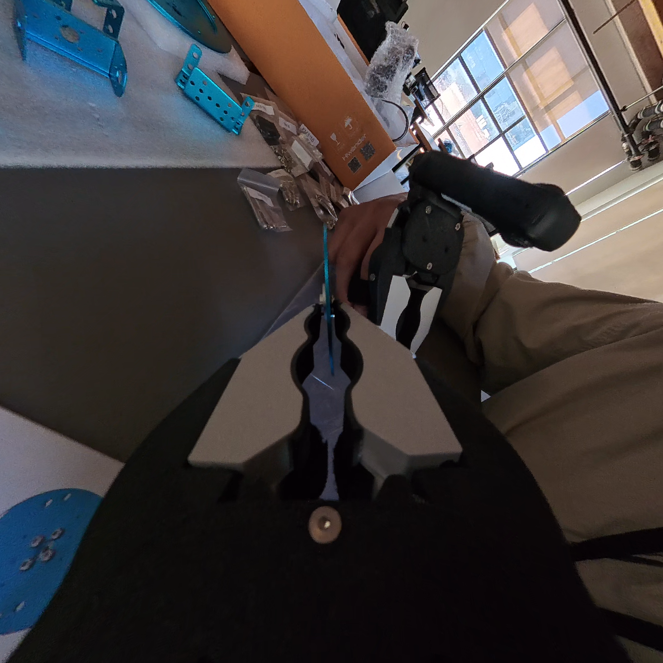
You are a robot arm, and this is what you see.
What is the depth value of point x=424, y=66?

Looks like 496 cm.

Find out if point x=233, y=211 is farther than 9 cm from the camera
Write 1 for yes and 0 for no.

1

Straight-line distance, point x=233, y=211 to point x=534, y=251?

Just about 550 cm.

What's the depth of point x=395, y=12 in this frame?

Roughly 157 cm.

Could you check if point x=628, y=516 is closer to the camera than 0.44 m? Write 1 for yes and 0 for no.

1

